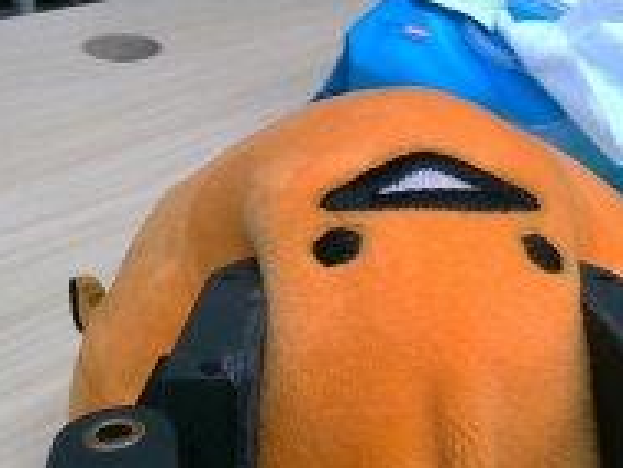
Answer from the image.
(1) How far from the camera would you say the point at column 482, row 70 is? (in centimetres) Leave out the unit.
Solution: 32.9
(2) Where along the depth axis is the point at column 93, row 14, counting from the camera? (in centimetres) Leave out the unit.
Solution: 52.3
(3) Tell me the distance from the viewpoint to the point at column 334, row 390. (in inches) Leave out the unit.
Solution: 3.0
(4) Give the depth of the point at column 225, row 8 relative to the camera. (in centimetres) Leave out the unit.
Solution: 56.4
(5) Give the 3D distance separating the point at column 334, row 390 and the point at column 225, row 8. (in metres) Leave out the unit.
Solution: 0.528
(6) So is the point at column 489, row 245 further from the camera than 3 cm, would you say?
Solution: yes
